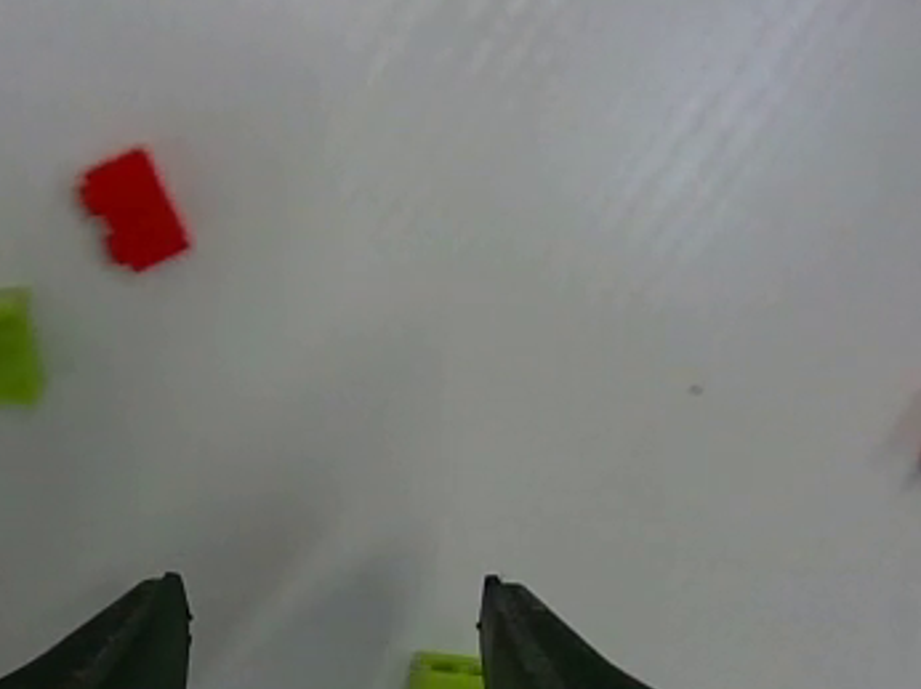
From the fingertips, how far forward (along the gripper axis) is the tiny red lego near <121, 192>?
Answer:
47 millimetres along the approach axis.
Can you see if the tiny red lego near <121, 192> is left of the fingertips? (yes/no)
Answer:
yes
